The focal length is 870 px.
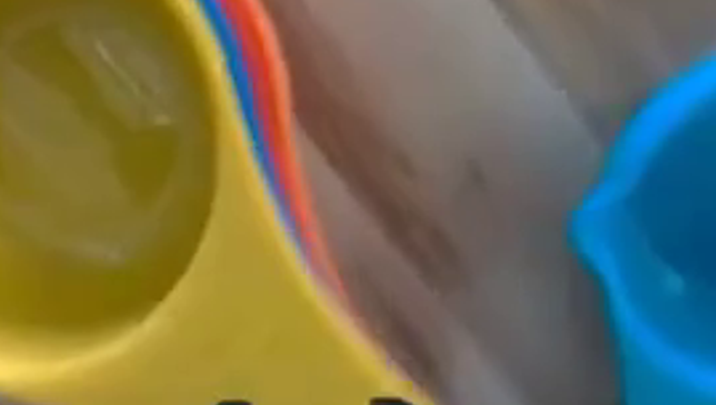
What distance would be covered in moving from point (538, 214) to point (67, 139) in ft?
0.32

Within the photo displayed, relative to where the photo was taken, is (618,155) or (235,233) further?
(618,155)

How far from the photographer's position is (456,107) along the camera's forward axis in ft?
0.59

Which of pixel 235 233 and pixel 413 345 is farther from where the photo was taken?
pixel 413 345

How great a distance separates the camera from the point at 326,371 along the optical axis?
12.5 centimetres

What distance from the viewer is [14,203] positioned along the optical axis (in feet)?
0.53

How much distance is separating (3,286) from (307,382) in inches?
2.33

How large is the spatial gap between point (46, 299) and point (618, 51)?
0.12m

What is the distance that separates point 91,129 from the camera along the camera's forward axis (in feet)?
0.55

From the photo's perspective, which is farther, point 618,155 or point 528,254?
point 528,254

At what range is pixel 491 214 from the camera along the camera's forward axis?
183 mm

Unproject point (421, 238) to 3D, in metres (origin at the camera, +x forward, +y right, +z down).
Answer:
(0.184, 0.013, 0.008)

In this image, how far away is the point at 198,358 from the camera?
0.12 m

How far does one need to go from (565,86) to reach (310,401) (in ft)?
0.28

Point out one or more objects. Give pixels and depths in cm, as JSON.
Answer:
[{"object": "yellow cup", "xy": [22, 137], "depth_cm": 16.6}]

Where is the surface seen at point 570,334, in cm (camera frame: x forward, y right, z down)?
(18.6, 4.4, 2.8)

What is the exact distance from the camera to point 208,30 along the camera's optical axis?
0.382ft

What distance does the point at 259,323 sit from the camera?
12.3 cm
